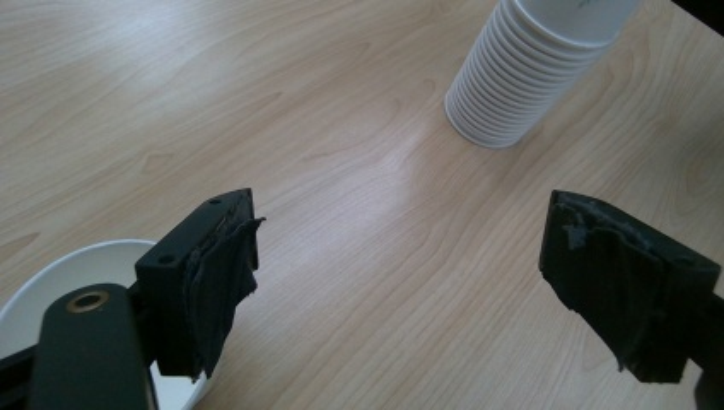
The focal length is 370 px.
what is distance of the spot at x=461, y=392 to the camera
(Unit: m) 0.213 m.
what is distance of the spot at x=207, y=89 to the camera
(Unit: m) 0.272 m.
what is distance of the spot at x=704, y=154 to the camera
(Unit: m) 0.348 m.
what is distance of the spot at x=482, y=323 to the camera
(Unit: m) 0.234 m.
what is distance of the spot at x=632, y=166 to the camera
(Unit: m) 0.323 m.
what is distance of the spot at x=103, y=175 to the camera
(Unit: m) 0.229 m.
